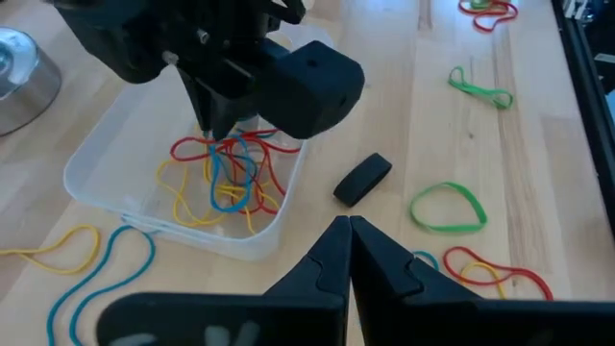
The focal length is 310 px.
need distance the point at [364, 221] to the bin located at [97, 183] -> 27.2 centimeters
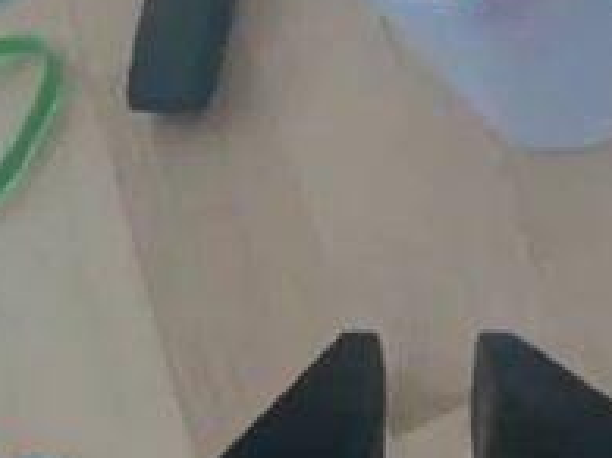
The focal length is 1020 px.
need distance the point at [434, 130] to the point at [579, 167] -> 3.6 centimeters
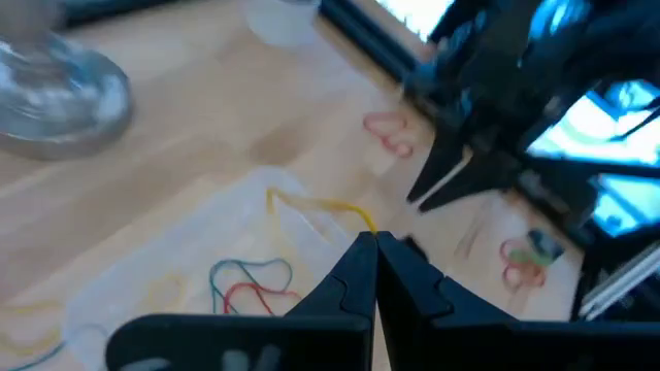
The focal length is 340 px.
need distance the point at [543, 221] to the point at [361, 259] -> 57.8 centimeters
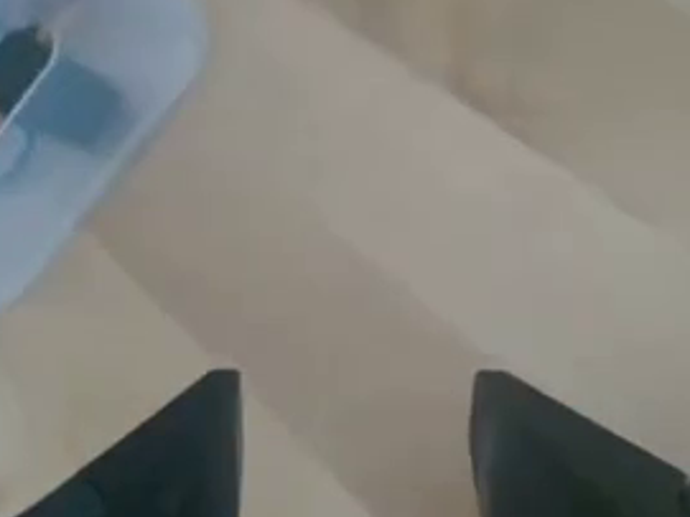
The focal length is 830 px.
need distance the point at [143, 77] to the point at [14, 467] -> 12.0 centimeters
